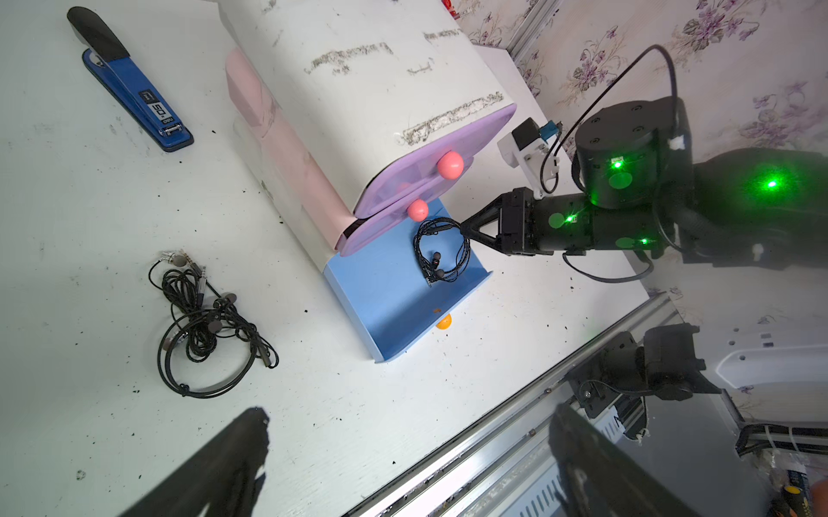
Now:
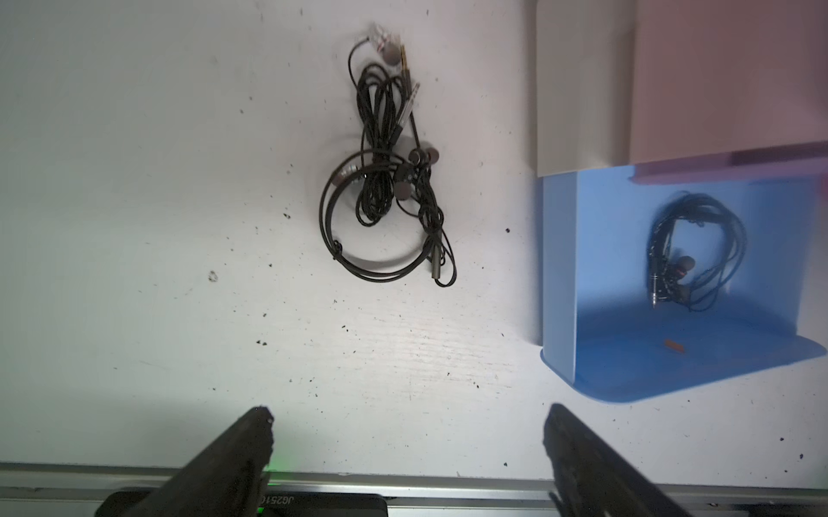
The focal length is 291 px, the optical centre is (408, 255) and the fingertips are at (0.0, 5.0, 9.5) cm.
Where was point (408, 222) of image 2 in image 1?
[234, 344]
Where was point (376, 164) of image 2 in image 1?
[192, 321]
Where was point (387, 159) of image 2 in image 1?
[199, 315]
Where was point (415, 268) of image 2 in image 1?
[250, 367]
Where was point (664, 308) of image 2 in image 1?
[437, 286]
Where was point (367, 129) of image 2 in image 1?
[177, 306]
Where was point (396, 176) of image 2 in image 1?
[208, 320]
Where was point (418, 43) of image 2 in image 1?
[196, 247]
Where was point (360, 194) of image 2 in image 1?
[187, 345]
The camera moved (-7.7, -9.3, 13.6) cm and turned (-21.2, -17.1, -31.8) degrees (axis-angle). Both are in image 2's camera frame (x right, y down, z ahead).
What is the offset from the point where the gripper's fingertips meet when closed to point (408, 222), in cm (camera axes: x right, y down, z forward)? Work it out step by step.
Match in image 1: (234, 344)
Lens distortion: small
Corrected for the turn = (234, 344) rotated by (21.2, 17.1, 31.8) degrees = (343, 164)
Shift in x = 343 - 408 = -65 px
Pixels from centre = 343 - 408 = -65 px
Depth = (focal length * move right - pixels from centre * move ahead) / shift = (291 * (-7.7) - (-65) * 13.6) / (-65) = (-2240.7 - (-884)) / (-65) = -1356.7 / (-65) = 20.9 cm
Right of the camera ≈ 0.0 cm
Down from the camera ≈ -2.2 cm
From the fingertips = (right, down, depth) - fingertips = (0.0, -2.2, 20.9) - (0.0, 5.0, 9.5) = (0.0, -7.2, 11.4) cm
If I closed now, would that point be between the fingertips? no
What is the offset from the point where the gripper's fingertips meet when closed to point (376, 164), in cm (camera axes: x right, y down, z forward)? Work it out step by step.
Match in image 1: (192, 321)
Lens distortion: small
Corrected for the turn = (192, 321) rotated by (21.2, 17.1, 31.8) degrees = (321, 126)
Shift in x = 321 - 376 = -55 px
Pixels from centre = 321 - 408 = -87 px
Depth = (focal length * move right - pixels from centre * move ahead) / shift = (291 * (-7.7) - (-87) * 13.6) / (-55) = (-2240.7 - (-1183.2)) / (-55) = -1057.5 / (-55) = 19.2 cm
Right of the camera ≈ -2.1 cm
Down from the camera ≈ -5.6 cm
From the fingertips = (right, down, depth) - fingertips = (-2.1, -5.6, 19.2) - (0.0, 5.0, 9.5) = (-2.1, -10.6, 9.7) cm
If I closed now, would that point be between the fingertips? no
